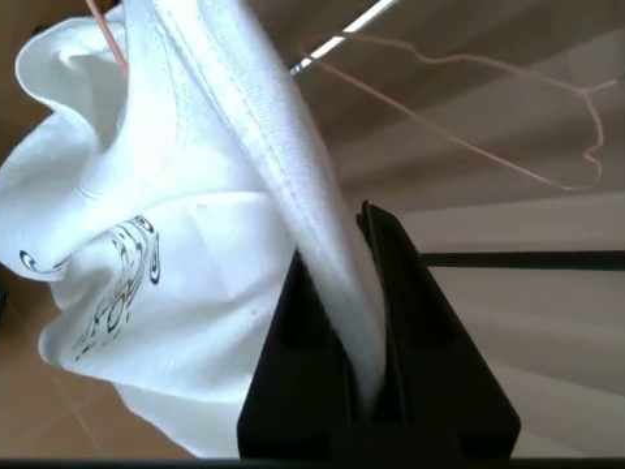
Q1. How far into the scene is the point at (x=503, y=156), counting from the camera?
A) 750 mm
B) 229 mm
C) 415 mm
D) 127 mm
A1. A

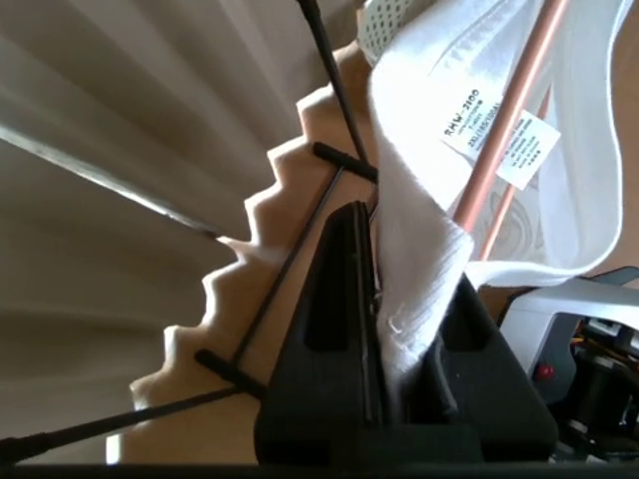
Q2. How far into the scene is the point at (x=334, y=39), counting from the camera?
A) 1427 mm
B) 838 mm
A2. A

